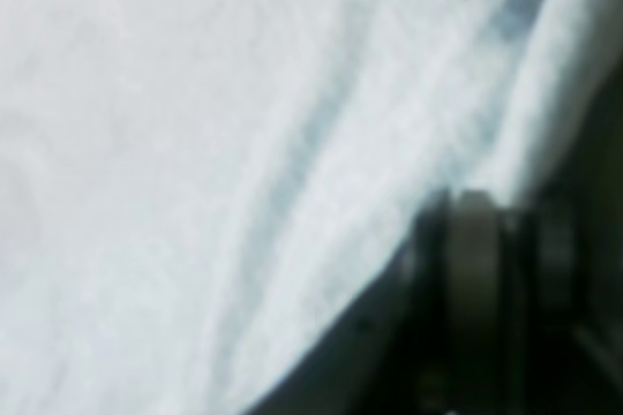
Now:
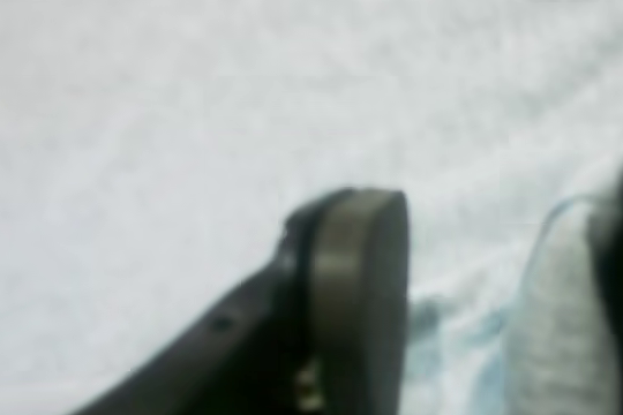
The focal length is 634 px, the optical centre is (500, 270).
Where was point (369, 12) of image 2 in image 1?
[235, 19]
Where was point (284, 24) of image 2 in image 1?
[188, 61]
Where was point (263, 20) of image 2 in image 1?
[176, 65]
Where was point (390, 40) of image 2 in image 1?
[250, 34]
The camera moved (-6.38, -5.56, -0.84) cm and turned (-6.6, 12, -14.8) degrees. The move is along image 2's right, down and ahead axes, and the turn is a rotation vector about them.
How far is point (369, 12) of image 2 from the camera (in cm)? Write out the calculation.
In image 1: (235, 19)
Lens distortion: small
Corrected for the turn = (235, 19) rotated by (6.6, -12, 14.8) degrees = (140, -195)
Disparity in x = 140 − 369 = -229 px
Pixels from centre = 140 − 500 = -360 px
Depth = (focal length × move right − pixels from centre × move ahead) / disparity = (634 × (-6.38) − (-360) × (-0.84)) / (-229) = (-4044.92 − 302.4) / (-229) = -4347.32 / (-229) = 19.0 cm
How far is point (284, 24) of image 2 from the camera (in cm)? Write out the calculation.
In image 1: (188, 61)
Lens distortion: small
Corrected for the turn = (188, 61) rotated by (6.6, -12, 14.8) degrees = (69, -166)
Disparity in x = 69 − 284 = -215 px
Pixels from centre = 69 − 500 = -431 px
Depth = (focal length × move right − pixels from centre × move ahead) / disparity = (634 × (-6.38) − (-431) × (-0.84)) / (-215) = (-4044.92 − 362.04) / (-215) = -4406.96 / (-215) = 20.5 cm
